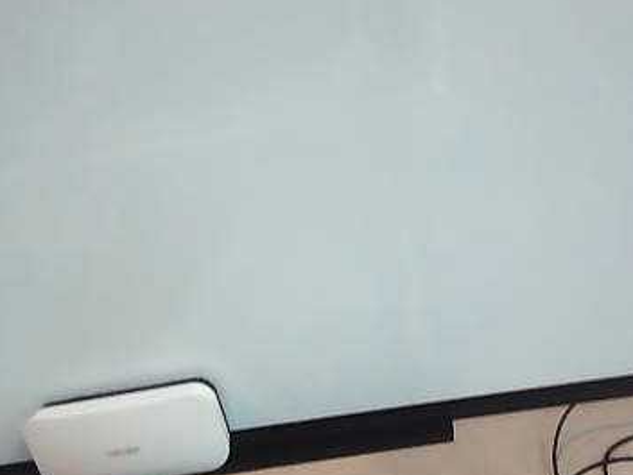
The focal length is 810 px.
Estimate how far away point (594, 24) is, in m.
0.41
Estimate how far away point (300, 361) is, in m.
0.52
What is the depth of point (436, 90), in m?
0.43
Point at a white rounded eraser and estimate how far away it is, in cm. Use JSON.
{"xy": [128, 434], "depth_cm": 51.8}
